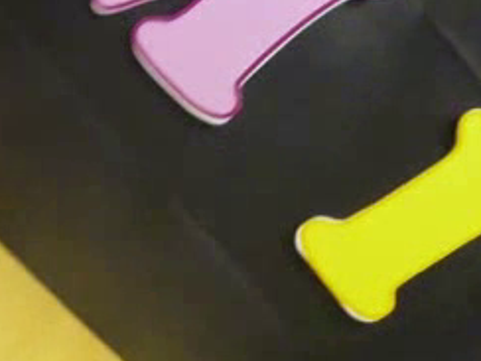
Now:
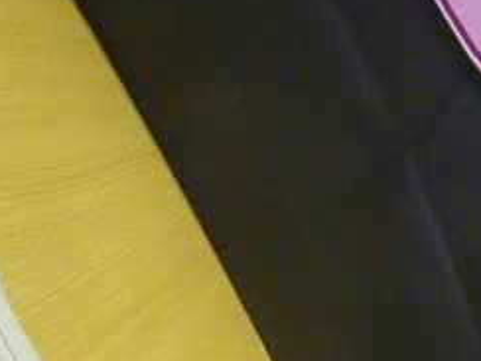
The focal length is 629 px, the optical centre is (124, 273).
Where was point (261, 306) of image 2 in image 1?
[104, 328]
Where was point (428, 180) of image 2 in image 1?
[188, 205]
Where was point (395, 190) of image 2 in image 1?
[167, 218]
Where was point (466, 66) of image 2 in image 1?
[186, 116]
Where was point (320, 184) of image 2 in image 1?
[111, 228]
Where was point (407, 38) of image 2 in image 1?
[140, 103]
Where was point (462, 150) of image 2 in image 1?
[205, 177]
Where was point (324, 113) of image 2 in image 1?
[96, 177]
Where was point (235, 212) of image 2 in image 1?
[59, 264]
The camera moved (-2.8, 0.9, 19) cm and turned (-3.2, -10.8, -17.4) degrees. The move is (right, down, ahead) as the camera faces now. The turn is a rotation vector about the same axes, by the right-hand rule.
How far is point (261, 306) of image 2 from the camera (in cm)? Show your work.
Match in image 1: (104, 328)
Lens distortion: too large to triangulate
Estimated depth ≈ 62.9 cm
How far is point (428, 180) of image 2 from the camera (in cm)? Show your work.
Match in image 1: (188, 205)
Lens distortion: too large to triangulate
Estimated depth ≈ 49.5 cm
